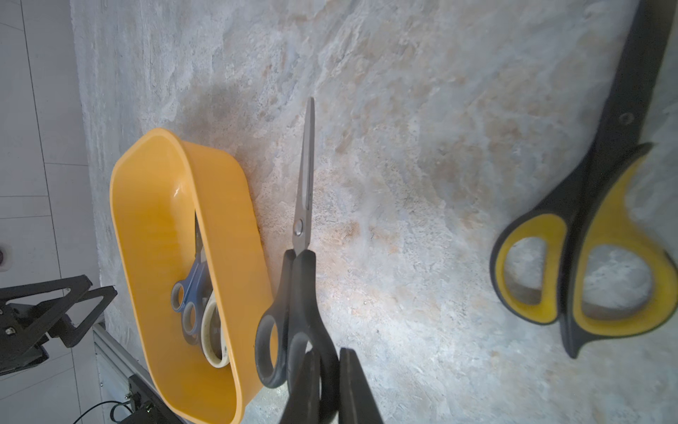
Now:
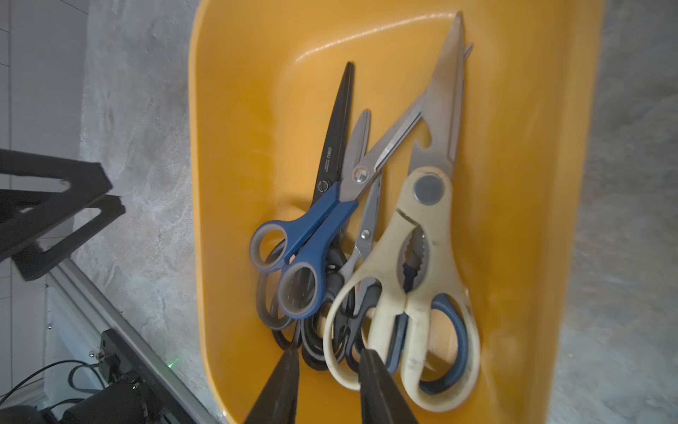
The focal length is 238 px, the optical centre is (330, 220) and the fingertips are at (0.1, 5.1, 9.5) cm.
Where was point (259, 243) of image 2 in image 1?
[177, 295]
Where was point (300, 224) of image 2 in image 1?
[186, 280]
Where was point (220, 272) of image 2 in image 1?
[153, 318]
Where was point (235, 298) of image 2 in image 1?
[167, 330]
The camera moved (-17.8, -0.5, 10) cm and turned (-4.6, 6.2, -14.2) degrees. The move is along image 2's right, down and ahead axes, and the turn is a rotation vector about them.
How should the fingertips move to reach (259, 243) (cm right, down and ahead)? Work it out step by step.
Match in image 1: (177, 295)
Lens distortion: small
Corrected for the turn = (177, 295) rotated by (4.6, -6.2, 14.2) degrees = (128, 235)
Shift in x = 128 − 259 = -131 px
Pixels from centre = 128 − 330 = -202 px
Depth = (focal length × move right − pixels from centre × move ahead) / shift = (238 × (-17.8) − (-202) × 10) / (-131) = (-4236.4 − (-2020)) / (-131) = -2216.4 / (-131) = 16.9 cm
Right of the camera = (x − centre x) × depth / focal length = (259 − 330) × 16.9 / 238 = -5.0 cm
Down from the camera = (y − centre y) × depth / focal length = (243 − 220) × 16.9 / 238 = 1.6 cm
From the fingertips = (right, down, depth) − fingertips = (-5.0, 1.6, 16.9) − (0.1, 5.1, 9.5) = (-5.1, -3.5, 7.4) cm
Between the fingers? no
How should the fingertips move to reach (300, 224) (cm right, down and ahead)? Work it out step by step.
Match in image 1: (186, 280)
Lens distortion: small
Corrected for the turn = (186, 280) rotated by (4.6, -6.2, 14.2) degrees = (141, 221)
Shift in x = 141 − 300 = -159 px
Pixels from centre = 141 − 330 = -189 px
Depth = (focal length × move right − pixels from centre × move ahead) / shift = (238 × (-17.8) − (-189) × 10) / (-159) = (-4236.4 − (-1890)) / (-159) = -2346.4 / (-159) = 14.8 cm
Right of the camera = (x − centre x) × depth / focal length = (300 − 330) × 14.8 / 238 = -1.9 cm
Down from the camera = (y − centre y) × depth / focal length = (224 − 220) × 14.8 / 238 = 0.2 cm
From the fingertips = (right, down, depth) − fingertips = (-1.9, 0.2, 14.8) − (0.1, 5.1, 9.5) = (-2.0, -4.9, 5.3) cm
Between the fingers? no
